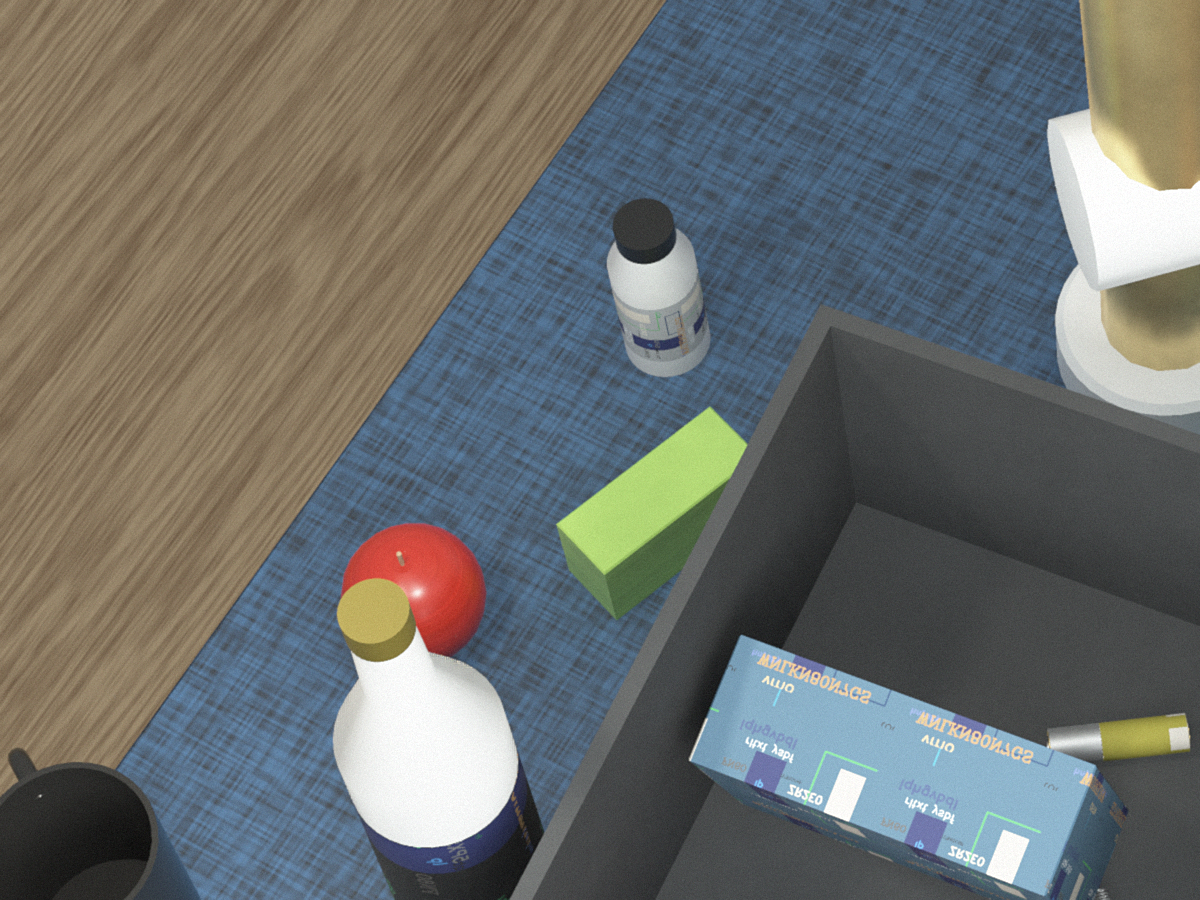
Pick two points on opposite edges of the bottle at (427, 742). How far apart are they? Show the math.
Physical size ≈ 7.5 cm
Edges: (341, 772), (505, 716)
Size in pixels = √((505 − 341)² + (772 − 716)²) = 173 px
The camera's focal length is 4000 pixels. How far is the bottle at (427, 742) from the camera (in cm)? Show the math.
Depth = focal length × physical size / size in pixels = 4000 × 7.5 / 173 = 173.4 cm
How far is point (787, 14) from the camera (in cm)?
213.0
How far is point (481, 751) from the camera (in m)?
1.715
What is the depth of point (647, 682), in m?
1.756
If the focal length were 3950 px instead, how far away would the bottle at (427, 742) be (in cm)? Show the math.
Depth = focal length × physical size / size in pixels = 3950 × 7.5 / 173 = 171.2 cm
